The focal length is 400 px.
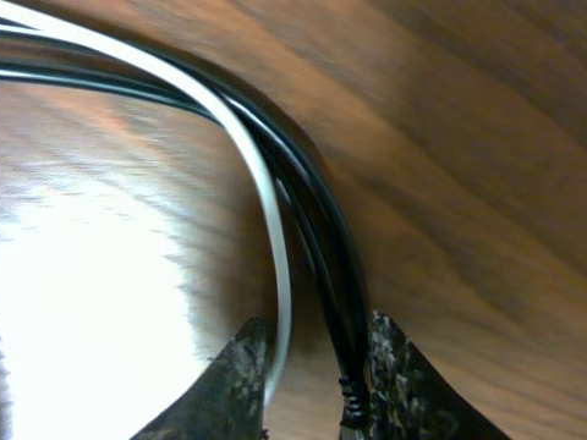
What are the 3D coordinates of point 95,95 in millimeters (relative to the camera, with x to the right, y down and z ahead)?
(-41, -26, 85)

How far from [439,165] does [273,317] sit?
0.055m

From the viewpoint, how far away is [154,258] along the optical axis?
0.093 meters

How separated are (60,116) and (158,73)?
2.3 cm

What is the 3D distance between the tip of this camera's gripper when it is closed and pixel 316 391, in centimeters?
1.4

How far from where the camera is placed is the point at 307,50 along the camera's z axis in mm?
86

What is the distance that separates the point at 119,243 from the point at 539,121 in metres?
0.103

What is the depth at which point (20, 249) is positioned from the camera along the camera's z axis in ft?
0.297

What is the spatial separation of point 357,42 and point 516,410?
109 millimetres

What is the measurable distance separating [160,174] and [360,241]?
0.048 metres

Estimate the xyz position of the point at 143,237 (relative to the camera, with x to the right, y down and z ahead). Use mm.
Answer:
(-34, 4, 92)

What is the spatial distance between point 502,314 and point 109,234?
10.1 cm

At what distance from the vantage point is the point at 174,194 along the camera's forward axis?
90 mm

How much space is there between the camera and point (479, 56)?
88mm

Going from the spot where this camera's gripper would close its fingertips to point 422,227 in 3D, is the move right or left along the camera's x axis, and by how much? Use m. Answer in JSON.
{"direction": "right", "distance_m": 0.028}

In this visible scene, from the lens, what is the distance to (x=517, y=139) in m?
0.093

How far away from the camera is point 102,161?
0.088 meters

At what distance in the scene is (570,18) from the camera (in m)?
0.088

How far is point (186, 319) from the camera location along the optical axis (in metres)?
0.097

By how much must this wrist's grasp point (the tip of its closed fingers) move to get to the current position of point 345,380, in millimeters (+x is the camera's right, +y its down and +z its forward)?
(9, 7, 7)

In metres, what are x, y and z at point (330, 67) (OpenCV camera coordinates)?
(0.008, -0.033, 0.087)
